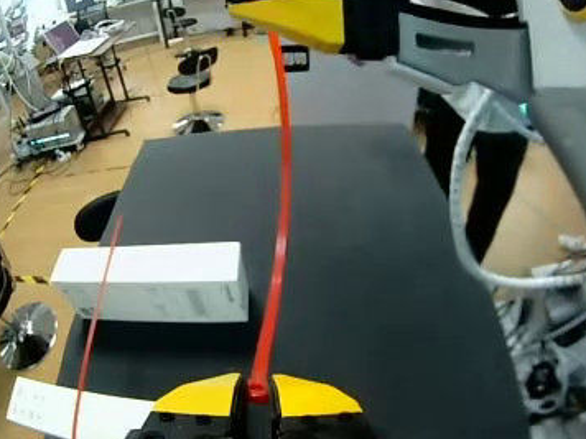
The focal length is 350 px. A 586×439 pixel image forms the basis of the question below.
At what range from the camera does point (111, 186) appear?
2.019 metres

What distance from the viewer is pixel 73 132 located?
2.223 metres

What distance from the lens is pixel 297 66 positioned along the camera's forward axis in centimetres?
170.6

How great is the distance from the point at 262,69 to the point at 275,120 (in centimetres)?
103.6

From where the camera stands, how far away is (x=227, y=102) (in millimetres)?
2761

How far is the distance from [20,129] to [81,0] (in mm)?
3074

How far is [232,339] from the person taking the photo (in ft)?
1.537

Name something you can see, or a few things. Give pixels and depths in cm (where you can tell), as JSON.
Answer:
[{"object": "dark mat", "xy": [387, 249], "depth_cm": 58.1}, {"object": "red tape", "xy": [285, 153]}]

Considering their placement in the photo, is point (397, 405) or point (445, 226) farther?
point (445, 226)

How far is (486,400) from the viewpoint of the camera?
0.383 meters

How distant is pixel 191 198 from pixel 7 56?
2501 millimetres

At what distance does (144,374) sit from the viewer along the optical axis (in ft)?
1.393

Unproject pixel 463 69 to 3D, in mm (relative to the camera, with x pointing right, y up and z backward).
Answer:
(69, 59, -118)

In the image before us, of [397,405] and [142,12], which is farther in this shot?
[142,12]

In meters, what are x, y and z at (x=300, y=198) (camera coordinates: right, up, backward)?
(0.015, 0.041, -0.678)

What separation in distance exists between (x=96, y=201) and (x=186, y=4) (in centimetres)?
425.8

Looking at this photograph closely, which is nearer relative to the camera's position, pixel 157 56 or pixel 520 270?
pixel 520 270

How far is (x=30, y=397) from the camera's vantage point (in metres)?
0.281
